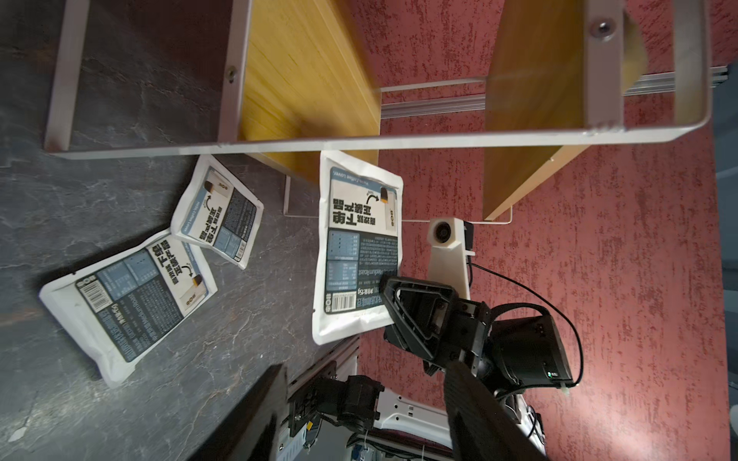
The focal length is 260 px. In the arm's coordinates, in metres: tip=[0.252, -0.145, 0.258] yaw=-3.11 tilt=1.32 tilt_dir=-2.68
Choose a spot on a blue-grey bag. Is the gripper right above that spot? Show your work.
Blue-grey bag: at (359, 240)
Spot straight below the gripper: left of the picture
Gap right in the picture ≈ 0.105 m
Gap up in the picture ≈ 0.037 m
Picture right, in the arm's axes = (cos(yaw), sin(yaw)) = (cos(-3.11), sin(-3.11)) = (-1.000, -0.032)
Picture up, in the arm's axes = (-sin(yaw), cos(yaw)) = (0.032, -1.000)
Move = gap right × picture right + gap up × picture up = 0.105 × (-1.000, -0.032) + 0.037 × (0.032, -1.000) = (-0.104, -0.040) m
New position = tip + move = (0.252, -0.145) + (-0.104, -0.040) = (0.148, -0.185) m
Length of the move = √((-0.104)² + (-0.040)²) = 0.111 m
Lined up (within 0.02 m)? 0.111 ≥ 0.02, so no
